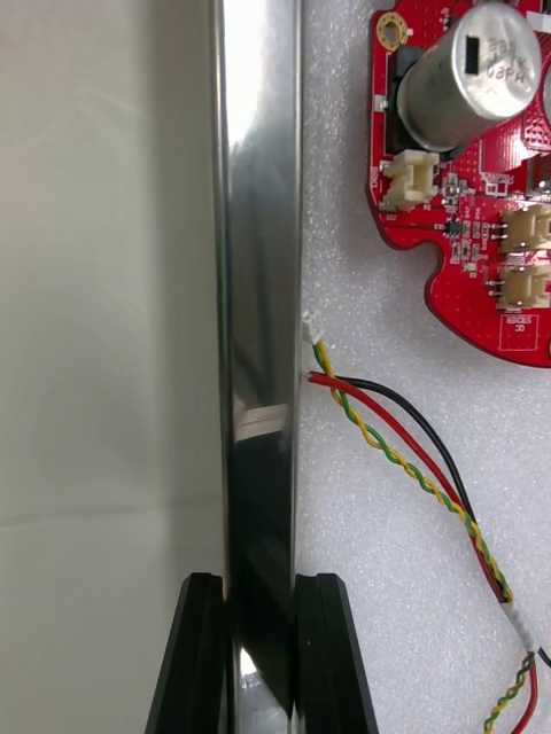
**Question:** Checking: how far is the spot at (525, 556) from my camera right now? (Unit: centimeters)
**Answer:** 18.5

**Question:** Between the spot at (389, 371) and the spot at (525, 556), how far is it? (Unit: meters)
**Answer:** 0.105

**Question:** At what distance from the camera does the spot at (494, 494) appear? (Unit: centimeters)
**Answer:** 17.6

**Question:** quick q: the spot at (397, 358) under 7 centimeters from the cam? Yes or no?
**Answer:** No

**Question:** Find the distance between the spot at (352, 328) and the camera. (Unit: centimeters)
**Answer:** 15.0

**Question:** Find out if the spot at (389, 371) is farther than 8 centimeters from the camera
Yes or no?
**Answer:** Yes

